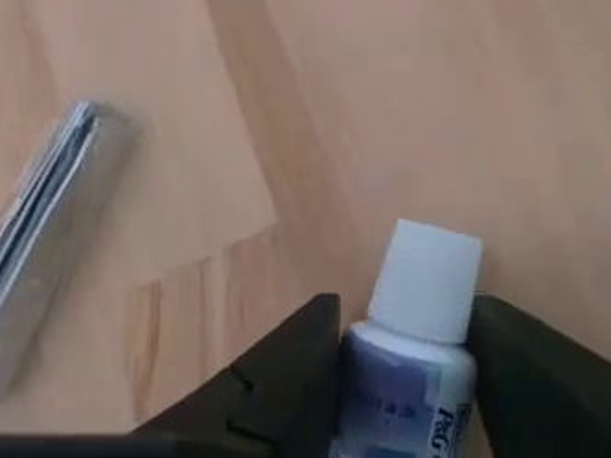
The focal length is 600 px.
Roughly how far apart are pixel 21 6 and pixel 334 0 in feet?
0.23

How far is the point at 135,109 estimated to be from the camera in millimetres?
116

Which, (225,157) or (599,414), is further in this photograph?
(225,157)

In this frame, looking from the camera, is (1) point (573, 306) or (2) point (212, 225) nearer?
(1) point (573, 306)

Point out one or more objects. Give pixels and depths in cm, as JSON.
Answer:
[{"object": "white-capped toothpaste tube", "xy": [398, 368], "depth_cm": 8.3}]

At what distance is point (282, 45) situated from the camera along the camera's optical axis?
0.349 feet

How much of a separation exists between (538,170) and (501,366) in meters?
0.03

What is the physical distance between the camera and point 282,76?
0.11m

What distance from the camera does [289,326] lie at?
0.09m

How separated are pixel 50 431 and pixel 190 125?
0.205ft

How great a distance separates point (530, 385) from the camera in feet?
0.25

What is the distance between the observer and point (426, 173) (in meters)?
0.10

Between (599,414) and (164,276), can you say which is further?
(164,276)

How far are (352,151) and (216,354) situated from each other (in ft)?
0.14

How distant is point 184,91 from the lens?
11.3 centimetres

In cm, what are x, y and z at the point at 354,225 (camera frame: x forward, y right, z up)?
(9.9, 0.8, 0.1)

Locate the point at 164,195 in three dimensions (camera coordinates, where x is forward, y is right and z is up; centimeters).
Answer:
(11.2, -2.5, 0.6)

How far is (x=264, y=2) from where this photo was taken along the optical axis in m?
0.11
